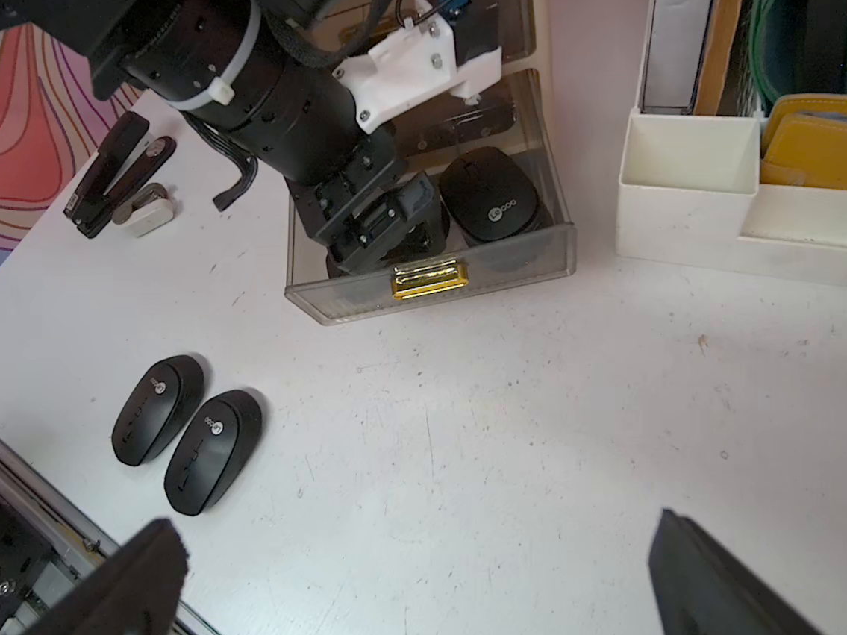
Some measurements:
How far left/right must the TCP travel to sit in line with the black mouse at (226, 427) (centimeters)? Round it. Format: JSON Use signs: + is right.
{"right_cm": -17}
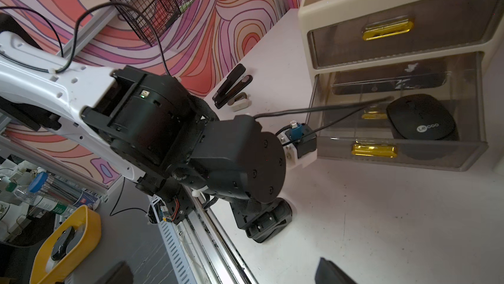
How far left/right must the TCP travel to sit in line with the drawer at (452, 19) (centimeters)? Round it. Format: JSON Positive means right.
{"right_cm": 25}
